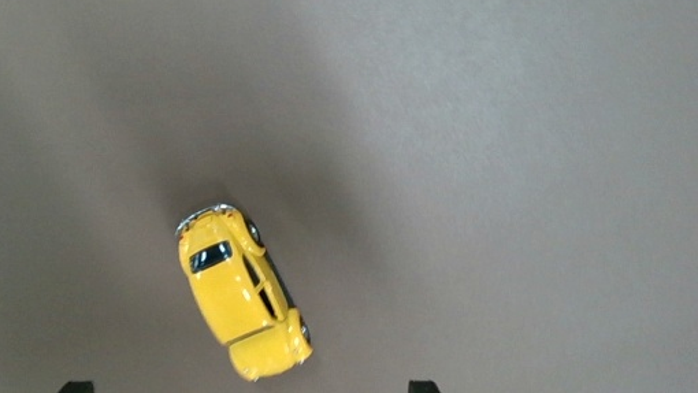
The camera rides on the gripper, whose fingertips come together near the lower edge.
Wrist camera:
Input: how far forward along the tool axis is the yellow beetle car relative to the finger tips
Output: ~0.122 m
